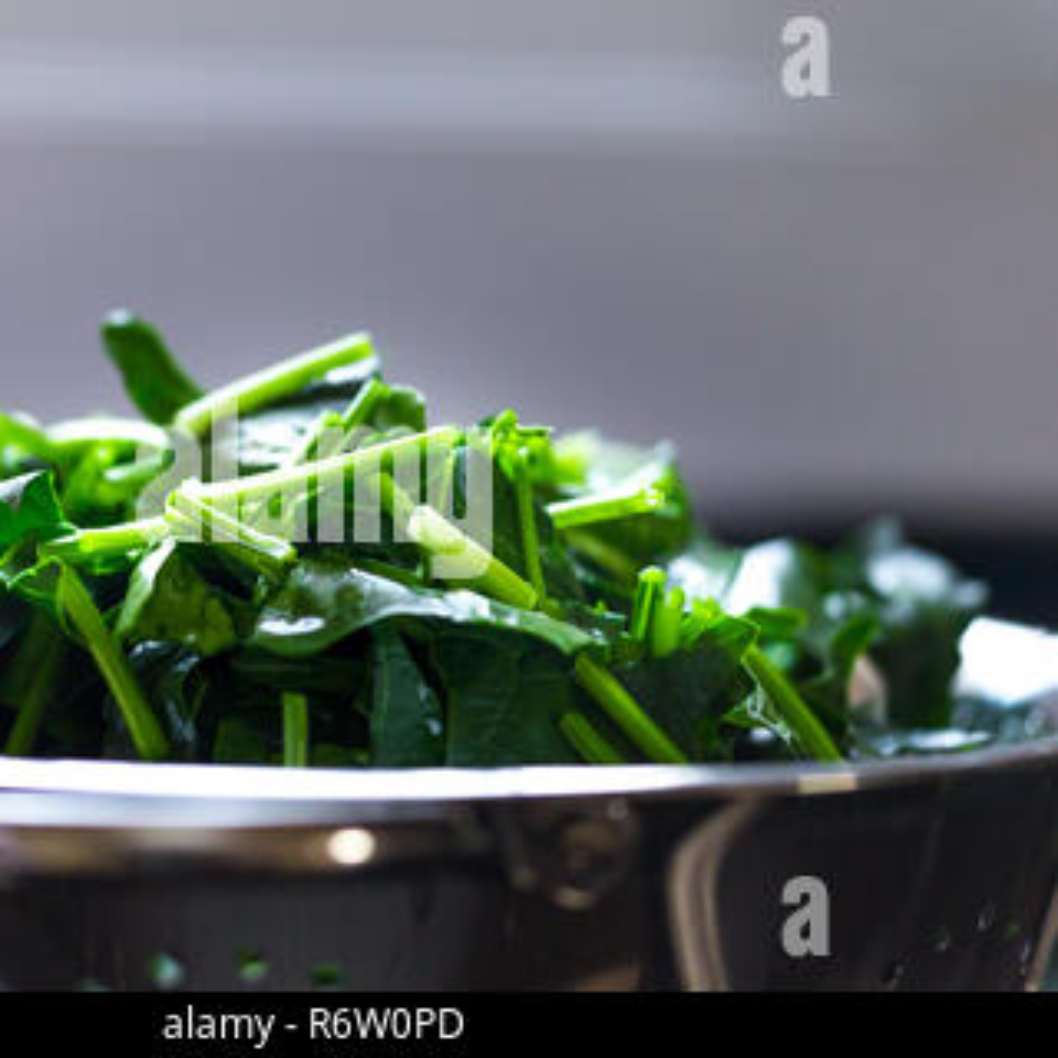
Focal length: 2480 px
the green stalk at pixel (319, 467) real-world length ... 4.6 cm
line length the chopped greens at pixel (342, 600) to the spinach leaf at pixel (401, 705) ... 1.9 cm
